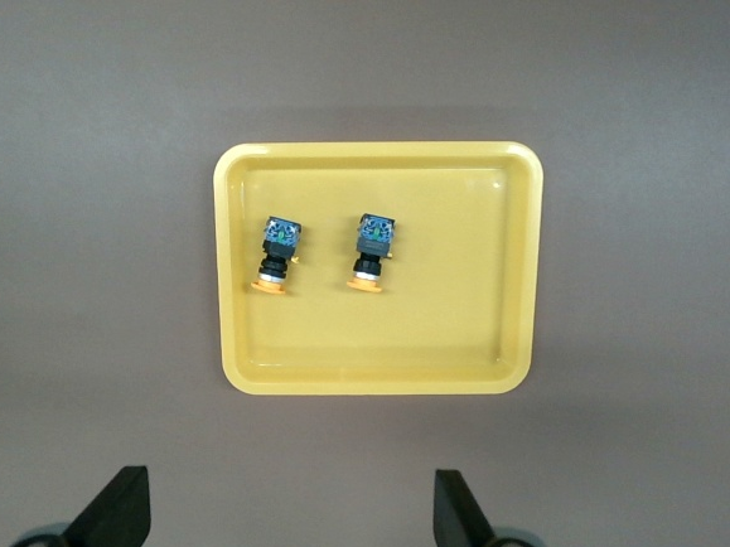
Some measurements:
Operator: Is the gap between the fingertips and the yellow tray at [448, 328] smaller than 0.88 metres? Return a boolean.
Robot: true
